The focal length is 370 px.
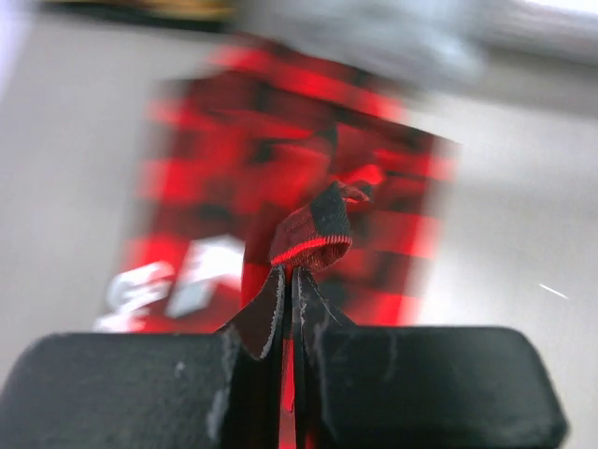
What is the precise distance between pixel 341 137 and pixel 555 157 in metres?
0.207

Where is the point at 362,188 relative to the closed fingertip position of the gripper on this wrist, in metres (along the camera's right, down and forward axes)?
(0.060, -0.053, 0.187)

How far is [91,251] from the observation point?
14.08 inches

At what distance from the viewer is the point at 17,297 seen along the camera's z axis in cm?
35.6

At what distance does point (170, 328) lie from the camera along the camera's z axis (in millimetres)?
334

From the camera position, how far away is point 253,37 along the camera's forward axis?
0.352 metres

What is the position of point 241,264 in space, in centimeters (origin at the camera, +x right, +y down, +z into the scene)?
(-5.3, 3.4, 33.5)

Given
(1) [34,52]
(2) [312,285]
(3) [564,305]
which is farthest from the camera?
(1) [34,52]

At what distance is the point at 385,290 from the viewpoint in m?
0.331

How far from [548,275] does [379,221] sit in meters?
0.166

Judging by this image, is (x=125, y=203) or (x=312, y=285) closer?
(x=312, y=285)

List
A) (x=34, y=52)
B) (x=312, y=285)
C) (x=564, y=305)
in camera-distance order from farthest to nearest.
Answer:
1. (x=34, y=52)
2. (x=564, y=305)
3. (x=312, y=285)

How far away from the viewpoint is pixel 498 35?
13.19 inches

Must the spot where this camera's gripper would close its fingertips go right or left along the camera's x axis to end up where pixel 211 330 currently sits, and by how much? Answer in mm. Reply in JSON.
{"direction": "left", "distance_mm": 76}

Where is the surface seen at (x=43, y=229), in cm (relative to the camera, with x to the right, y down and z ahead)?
(-25.6, 0.3, 36.2)

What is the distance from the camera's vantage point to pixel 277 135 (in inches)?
13.65

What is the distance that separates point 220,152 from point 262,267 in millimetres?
116

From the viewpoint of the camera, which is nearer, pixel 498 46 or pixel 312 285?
pixel 312 285

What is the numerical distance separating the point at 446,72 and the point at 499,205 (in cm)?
13.3

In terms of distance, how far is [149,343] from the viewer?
3.3 centimetres

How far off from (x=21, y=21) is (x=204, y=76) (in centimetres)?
21.5

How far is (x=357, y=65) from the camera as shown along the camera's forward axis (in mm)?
326

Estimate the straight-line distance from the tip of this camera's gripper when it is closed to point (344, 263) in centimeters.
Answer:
19.0

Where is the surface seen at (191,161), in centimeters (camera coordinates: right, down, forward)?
(-10.4, -6.2, 35.1)

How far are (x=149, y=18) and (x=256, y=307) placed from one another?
37.4cm

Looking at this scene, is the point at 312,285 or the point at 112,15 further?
the point at 112,15

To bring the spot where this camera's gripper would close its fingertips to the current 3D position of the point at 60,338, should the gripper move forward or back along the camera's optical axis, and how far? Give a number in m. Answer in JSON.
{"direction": "back", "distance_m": 0.116}
